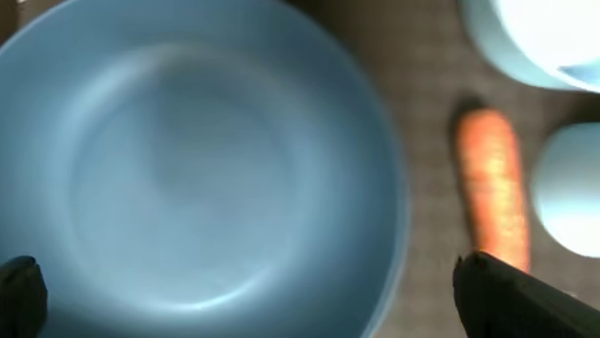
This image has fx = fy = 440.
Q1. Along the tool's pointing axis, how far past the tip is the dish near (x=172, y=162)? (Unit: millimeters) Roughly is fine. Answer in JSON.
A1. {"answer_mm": 128}

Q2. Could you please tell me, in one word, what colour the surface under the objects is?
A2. Brown

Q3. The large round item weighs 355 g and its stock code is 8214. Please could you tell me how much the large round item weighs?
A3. 355 g

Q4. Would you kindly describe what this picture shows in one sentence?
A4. A large blue-grey dish sits on a brown surface beside an orange carrot-like object and two pale blue rounded items, with dark gripper fingers at the lower edges.

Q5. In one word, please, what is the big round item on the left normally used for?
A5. Serving

